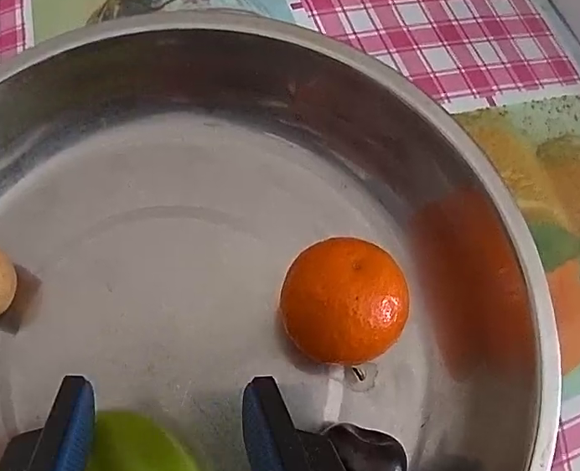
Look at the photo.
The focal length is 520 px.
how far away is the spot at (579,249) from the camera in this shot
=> 18.0 cm
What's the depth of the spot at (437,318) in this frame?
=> 16.1 cm
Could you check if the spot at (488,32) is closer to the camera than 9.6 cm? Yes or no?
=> no
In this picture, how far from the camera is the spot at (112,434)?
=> 12.1 cm
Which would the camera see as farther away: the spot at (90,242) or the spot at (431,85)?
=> the spot at (431,85)
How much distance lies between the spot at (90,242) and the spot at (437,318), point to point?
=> 12.0 cm
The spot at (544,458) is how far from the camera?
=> 12.1 cm
